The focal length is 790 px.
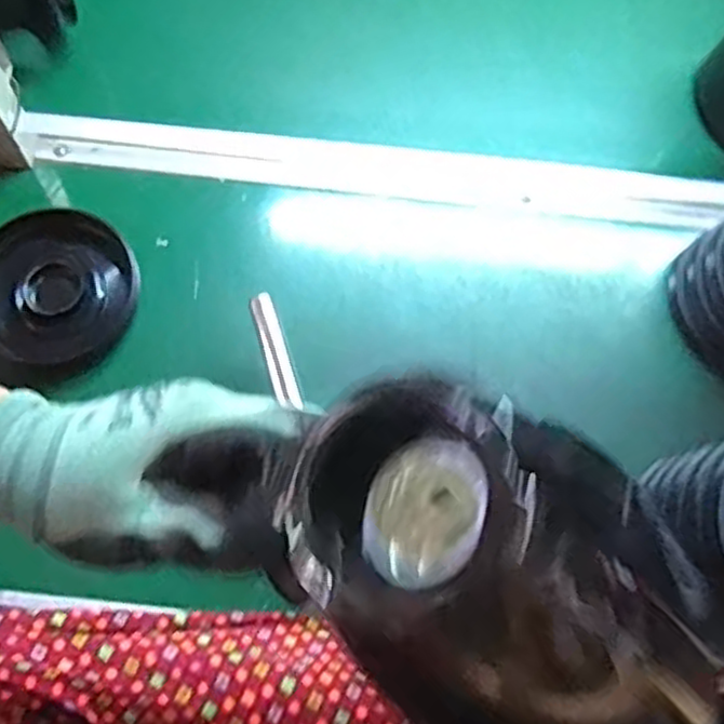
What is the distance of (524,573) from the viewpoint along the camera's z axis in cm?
35.8

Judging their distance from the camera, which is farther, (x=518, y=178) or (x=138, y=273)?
(x=518, y=178)

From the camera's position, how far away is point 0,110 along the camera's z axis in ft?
1.80

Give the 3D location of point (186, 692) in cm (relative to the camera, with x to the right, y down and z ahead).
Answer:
(-9.5, 17.3, 43.3)

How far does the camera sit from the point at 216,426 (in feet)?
0.96

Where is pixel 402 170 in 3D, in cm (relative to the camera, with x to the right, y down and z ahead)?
(3.2, -15.9, 63.5)

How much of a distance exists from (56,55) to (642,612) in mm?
610

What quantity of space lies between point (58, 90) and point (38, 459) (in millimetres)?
459

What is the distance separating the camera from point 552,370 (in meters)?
0.60

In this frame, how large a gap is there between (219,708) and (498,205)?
41.2 cm

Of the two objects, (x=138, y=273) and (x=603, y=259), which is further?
(x=603, y=259)

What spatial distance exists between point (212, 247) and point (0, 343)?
172 millimetres

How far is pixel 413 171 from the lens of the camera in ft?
2.08

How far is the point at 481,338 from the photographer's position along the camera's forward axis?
599 millimetres

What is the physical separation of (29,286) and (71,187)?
0.09m

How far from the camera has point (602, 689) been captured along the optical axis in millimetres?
325

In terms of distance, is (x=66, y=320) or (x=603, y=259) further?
(x=603, y=259)

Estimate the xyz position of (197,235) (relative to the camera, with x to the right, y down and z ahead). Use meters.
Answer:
(-0.133, -0.103, 0.611)

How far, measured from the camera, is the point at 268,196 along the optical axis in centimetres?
62.6

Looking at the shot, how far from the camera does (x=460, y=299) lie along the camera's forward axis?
1.998 ft

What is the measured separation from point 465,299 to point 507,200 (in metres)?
0.10
